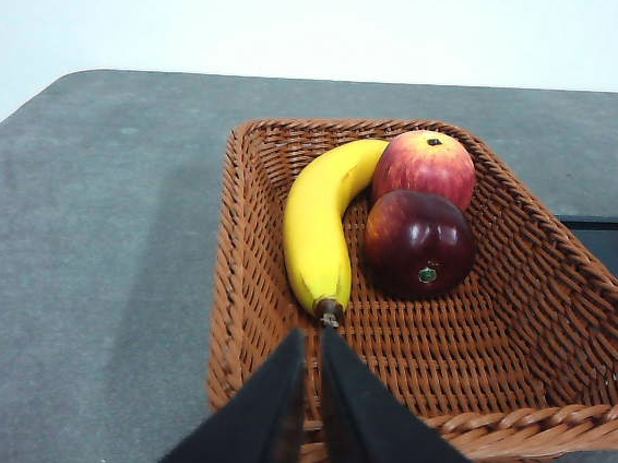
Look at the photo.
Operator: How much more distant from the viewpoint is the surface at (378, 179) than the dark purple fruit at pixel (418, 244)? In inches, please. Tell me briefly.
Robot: 3.0 inches, approximately.
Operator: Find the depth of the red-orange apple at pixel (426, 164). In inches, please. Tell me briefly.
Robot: Looks like 12.7 inches.
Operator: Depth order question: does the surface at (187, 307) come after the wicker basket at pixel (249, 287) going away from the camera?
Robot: yes
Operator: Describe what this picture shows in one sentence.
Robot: A brown wicker basket on a grey tabletop holds a yellow banana, a red and yellow apple and a dark red, apple-like fruit, with dark gripper fingers blurred at the bottom edge.
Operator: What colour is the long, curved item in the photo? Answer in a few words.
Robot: Bright yellow
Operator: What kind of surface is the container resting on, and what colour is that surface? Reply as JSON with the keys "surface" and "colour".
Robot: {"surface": "flat tabletop", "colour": "grey"}
